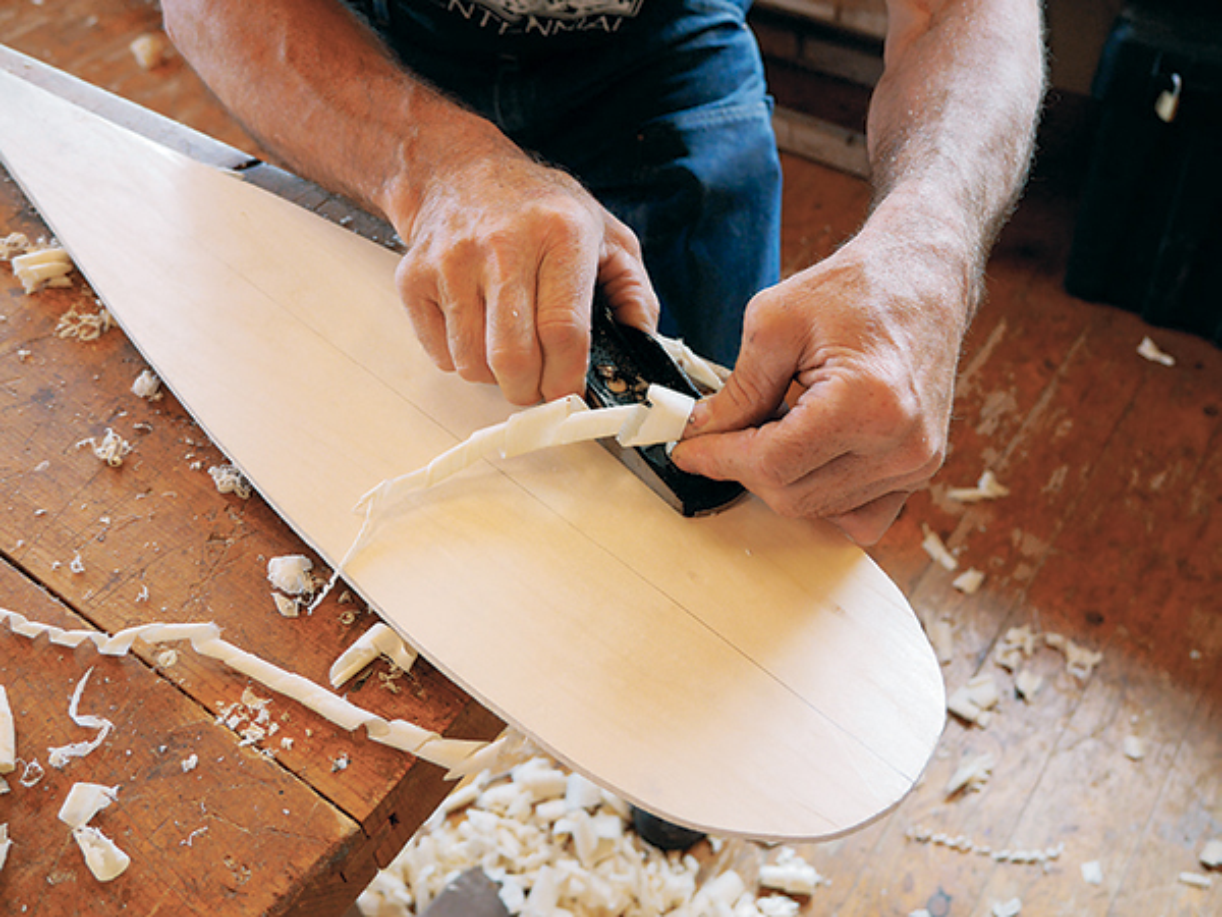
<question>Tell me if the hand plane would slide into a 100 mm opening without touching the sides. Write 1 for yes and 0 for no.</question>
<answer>1</answer>
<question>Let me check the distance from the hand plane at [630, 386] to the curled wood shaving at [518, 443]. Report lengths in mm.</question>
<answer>69 mm.</answer>
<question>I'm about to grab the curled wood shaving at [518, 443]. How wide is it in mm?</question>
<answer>21 mm.</answer>
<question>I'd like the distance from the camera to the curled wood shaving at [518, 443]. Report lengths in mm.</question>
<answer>738 mm.</answer>
